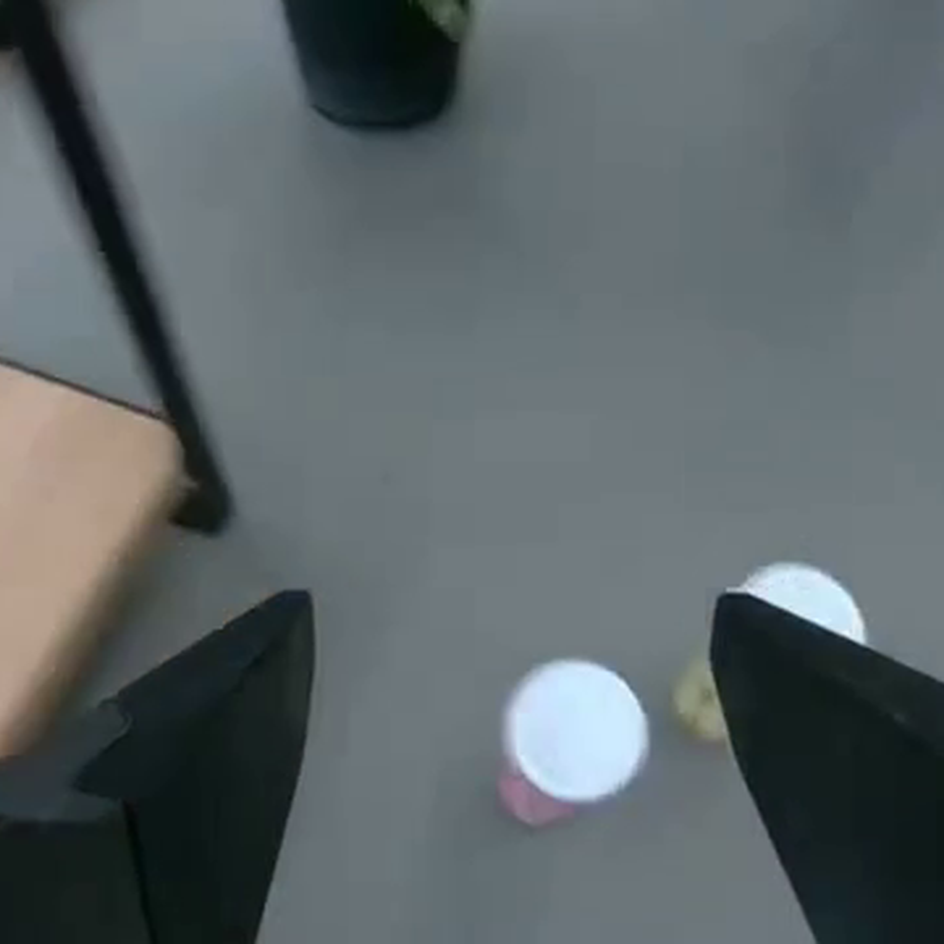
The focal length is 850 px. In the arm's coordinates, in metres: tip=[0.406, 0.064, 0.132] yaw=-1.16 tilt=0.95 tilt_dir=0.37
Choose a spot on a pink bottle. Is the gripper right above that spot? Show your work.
Pink bottle: pixel (570, 735)
Where the gripper would land: (455, 842)
Offset right in the image ~ 0.020 m
Offset up in the image ~ 0.008 m
Image right, in the arm's axes = (cos(yaw), sin(yaw)) = (cos(-1.16), sin(-1.16)) = (0.399, -0.917)
Image up, in the arm's axes = (-sin(yaw), cos(yaw)) = (0.917, 0.399)
Move = offset right * image right + offset up * image up = 0.020 * (0.399, -0.917) + 0.008 * (0.917, 0.399) = (0.015, -0.015) m
Goal = tip + move = (0.406, 0.064) + (0.015, -0.015) = (0.421, 0.049) m
Distance to move = sqrt(0.015**2 + (-0.015)**2) = 0.021 m
Lined up (within 0.02 m)? 0.021 >= 0.02, so no
